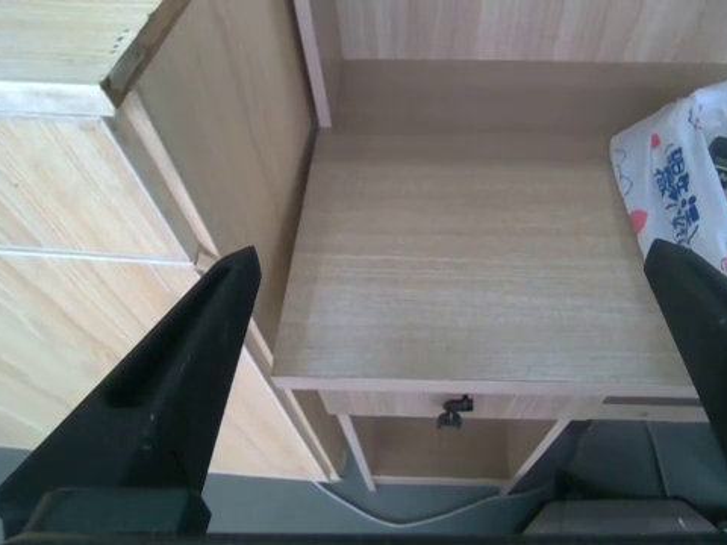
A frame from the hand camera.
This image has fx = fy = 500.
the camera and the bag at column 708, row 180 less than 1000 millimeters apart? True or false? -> true
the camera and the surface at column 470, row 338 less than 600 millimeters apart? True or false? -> true
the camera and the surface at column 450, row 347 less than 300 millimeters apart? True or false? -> false
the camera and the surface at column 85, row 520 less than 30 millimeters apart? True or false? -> false
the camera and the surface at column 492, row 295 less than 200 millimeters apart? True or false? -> false
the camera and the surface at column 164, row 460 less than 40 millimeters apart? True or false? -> false
